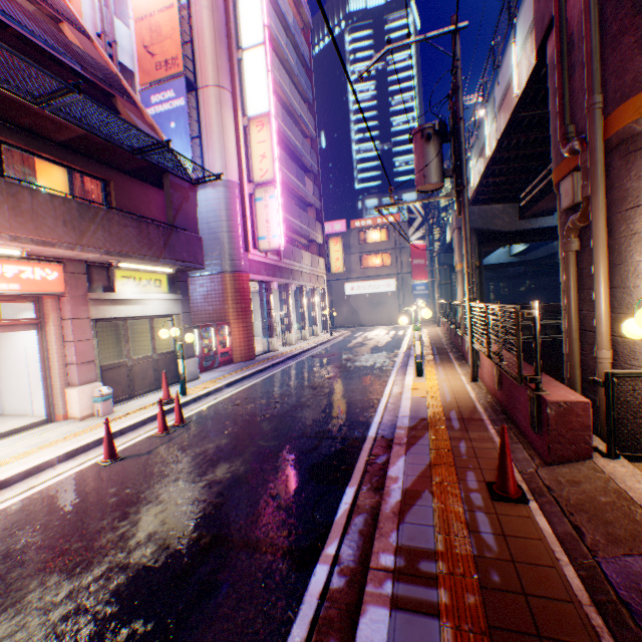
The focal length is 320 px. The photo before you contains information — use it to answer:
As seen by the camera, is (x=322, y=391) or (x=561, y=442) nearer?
(x=561, y=442)

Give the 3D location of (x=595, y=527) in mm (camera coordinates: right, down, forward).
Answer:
(2696, 2026, 3154)

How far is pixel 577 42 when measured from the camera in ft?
18.9

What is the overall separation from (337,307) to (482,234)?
19.1 metres

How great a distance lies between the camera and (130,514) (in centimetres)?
446

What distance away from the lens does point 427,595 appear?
2.68m

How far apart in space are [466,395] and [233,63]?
61.1 feet

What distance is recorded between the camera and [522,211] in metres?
22.5

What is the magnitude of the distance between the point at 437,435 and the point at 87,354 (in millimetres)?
8855

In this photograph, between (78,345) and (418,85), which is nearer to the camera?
(78,345)

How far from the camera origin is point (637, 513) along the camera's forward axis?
3.16 metres

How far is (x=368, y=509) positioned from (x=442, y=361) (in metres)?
9.35

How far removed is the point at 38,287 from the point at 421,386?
1004 centimetres

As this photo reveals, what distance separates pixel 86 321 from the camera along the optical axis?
28.2 feet

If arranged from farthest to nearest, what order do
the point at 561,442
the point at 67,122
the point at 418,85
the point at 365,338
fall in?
1. the point at 418,85
2. the point at 365,338
3. the point at 67,122
4. the point at 561,442

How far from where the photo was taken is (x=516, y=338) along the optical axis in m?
4.70

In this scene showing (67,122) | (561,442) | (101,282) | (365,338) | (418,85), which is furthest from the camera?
(418,85)

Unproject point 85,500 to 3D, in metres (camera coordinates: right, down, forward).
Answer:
(-3.60, 2.74, 4.91)

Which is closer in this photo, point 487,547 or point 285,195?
point 487,547

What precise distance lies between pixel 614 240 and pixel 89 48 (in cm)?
1744

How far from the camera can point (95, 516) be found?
4.48 m

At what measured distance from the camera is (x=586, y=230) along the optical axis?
5965 mm

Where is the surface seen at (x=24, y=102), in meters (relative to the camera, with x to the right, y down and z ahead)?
(-6.35, -4.67, 6.87)
